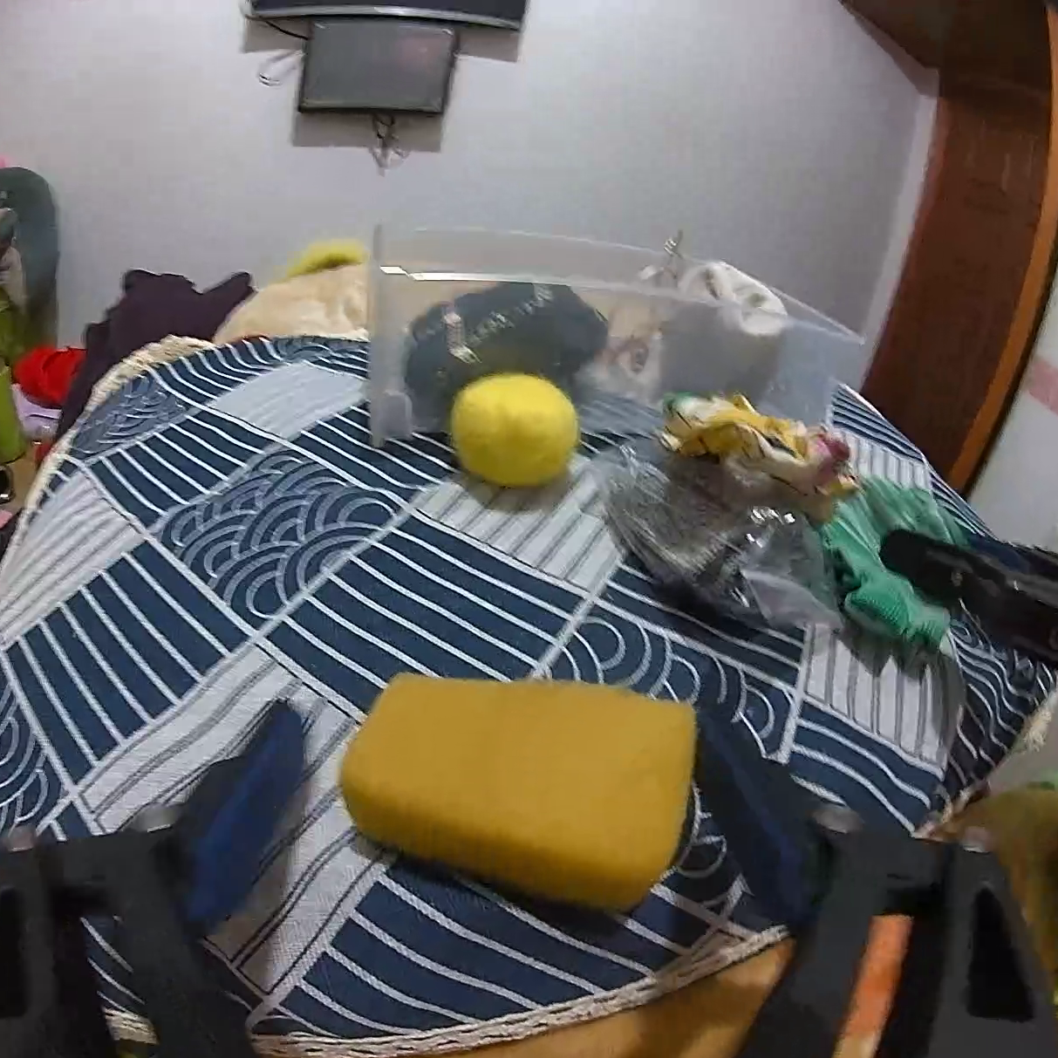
Q: How wide should I open the fingers to get around the yellow felt ball near (513, 426)? Tell me briefly.
A: About 1.8 inches across.
Q: How far off is the yellow felt ball near (513, 426) from whoever took this picture? Tell me briefly.
A: Estimated at 7.2 inches.
Q: How far away from the viewer does the yellow sponge near (551, 789) sit? Tell me briefly.
A: Around 3.5 inches.
